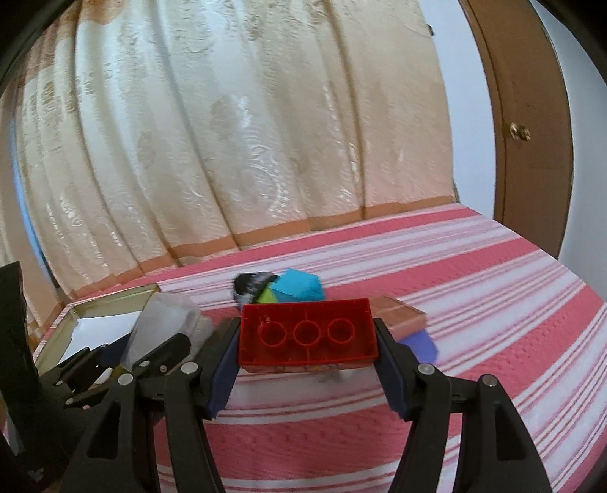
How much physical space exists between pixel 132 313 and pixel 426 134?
657mm

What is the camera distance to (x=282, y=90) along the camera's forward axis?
1.104 feet

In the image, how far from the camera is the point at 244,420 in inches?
6.42

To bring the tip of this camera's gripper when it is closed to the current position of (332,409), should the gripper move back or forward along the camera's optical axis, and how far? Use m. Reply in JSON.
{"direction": "forward", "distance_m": 0.034}

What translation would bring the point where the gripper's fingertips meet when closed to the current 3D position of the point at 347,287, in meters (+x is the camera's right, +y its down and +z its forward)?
(0.053, -0.002, 0.172)

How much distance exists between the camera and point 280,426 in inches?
6.15

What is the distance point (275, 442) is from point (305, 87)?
0.484 meters

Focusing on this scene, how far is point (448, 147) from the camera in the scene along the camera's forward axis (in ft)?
1.300

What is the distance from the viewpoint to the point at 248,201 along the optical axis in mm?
424

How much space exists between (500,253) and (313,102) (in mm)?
406

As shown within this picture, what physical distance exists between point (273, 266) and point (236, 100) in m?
0.299

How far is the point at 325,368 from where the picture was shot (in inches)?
3.73

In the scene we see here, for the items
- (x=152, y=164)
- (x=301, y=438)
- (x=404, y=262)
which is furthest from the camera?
(x=152, y=164)

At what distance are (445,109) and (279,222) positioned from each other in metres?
0.432

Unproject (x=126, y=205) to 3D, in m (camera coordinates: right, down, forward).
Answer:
(-0.358, -0.111, 0.355)

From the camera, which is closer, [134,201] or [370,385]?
[370,385]

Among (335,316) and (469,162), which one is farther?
(469,162)

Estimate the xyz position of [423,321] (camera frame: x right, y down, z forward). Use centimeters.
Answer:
(10.3, 5.3, 18.2)

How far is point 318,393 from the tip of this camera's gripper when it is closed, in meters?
0.093

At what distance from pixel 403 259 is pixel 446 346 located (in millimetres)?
165

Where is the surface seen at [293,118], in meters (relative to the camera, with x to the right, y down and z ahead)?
(-0.023, -0.257, 0.363)

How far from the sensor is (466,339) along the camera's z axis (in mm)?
184

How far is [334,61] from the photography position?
11.77 inches

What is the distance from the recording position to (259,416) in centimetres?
16.6

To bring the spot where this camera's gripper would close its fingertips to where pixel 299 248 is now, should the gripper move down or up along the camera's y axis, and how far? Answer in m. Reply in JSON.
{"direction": "up", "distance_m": 0.061}

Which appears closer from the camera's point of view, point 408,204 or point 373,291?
point 373,291

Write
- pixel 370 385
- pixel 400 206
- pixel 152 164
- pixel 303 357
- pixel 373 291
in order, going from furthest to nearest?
pixel 400 206
pixel 152 164
pixel 373 291
pixel 370 385
pixel 303 357
